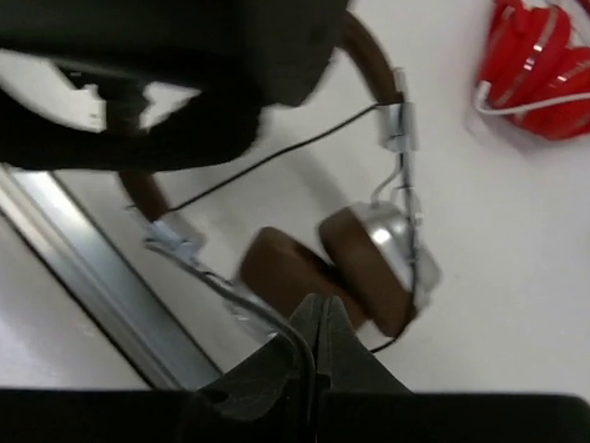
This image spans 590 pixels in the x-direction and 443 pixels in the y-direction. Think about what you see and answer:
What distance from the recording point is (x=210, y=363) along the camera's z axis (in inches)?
14.04

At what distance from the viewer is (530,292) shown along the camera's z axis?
0.419 metres

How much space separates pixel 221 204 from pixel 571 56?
0.299 m

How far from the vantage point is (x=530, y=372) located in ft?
1.338

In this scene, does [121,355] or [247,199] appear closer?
[121,355]

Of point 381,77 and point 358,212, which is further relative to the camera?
point 358,212

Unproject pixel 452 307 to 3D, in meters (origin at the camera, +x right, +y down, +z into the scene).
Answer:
(0.133, 0.073, 0.400)

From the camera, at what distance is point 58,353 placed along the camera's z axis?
0.331m

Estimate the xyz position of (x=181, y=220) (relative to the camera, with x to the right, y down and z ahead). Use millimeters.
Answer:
(-59, 0, 266)

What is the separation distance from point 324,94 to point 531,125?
0.582ft

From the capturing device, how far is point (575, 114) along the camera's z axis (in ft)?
1.262

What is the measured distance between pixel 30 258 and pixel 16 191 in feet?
0.157

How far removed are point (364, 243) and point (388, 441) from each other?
23.4 cm

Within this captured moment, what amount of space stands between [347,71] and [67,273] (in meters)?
0.262

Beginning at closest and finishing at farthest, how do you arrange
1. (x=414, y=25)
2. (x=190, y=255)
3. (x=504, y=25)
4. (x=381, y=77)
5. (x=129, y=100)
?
(x=129, y=100) < (x=381, y=77) < (x=190, y=255) < (x=504, y=25) < (x=414, y=25)

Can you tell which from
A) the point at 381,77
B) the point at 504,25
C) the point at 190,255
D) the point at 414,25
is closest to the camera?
the point at 381,77

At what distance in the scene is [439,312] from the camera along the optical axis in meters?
0.397

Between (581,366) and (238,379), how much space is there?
1.466ft

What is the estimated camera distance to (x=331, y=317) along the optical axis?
120mm

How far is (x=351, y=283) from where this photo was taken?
0.267 m

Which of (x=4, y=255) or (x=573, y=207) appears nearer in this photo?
(x=4, y=255)

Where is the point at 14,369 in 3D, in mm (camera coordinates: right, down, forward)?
(-179, 95, 324)

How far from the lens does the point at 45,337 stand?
331 millimetres
